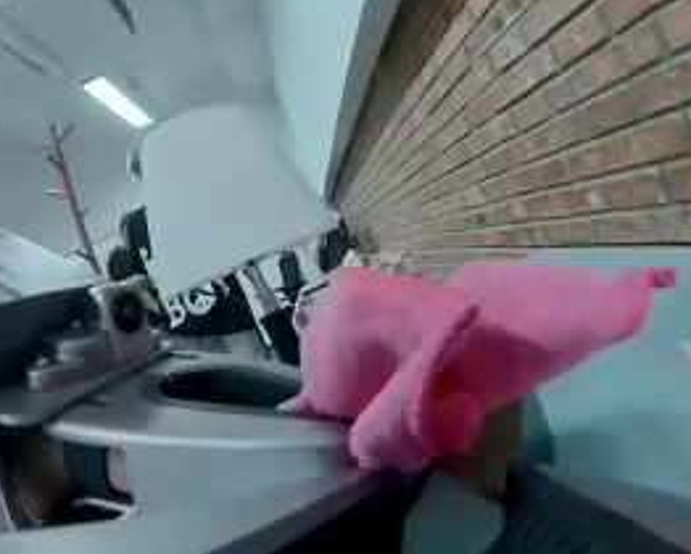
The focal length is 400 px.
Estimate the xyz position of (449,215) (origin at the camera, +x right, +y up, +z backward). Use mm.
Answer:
(323, 197, -1214)

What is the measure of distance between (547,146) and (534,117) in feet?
0.19

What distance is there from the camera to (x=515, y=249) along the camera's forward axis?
876mm

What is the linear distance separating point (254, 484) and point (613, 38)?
1.856ft

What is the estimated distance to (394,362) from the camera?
10.9 cm

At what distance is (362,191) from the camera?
2.48 m

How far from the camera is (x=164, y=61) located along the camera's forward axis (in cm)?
330.5

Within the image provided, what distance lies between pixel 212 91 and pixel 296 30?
287.1 centimetres

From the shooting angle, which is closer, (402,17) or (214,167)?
(214,167)

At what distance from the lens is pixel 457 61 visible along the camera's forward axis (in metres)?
0.77

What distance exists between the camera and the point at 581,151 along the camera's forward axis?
1.709ft

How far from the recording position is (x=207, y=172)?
1.309ft

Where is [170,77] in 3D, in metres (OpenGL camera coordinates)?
(-1.739, 1.830, -3.581)

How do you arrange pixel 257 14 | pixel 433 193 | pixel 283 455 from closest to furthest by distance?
pixel 283 455
pixel 433 193
pixel 257 14

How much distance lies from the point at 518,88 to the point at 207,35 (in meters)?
3.42

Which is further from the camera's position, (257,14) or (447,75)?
(257,14)

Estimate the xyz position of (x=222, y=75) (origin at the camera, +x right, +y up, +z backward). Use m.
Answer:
(-1.329, 2.015, -3.895)

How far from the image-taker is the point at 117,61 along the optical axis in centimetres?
281.1

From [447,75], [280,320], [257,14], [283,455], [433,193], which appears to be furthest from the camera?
[257,14]

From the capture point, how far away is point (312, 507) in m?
0.08

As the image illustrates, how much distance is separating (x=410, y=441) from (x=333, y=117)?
5.684 ft

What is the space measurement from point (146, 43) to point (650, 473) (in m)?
3.87
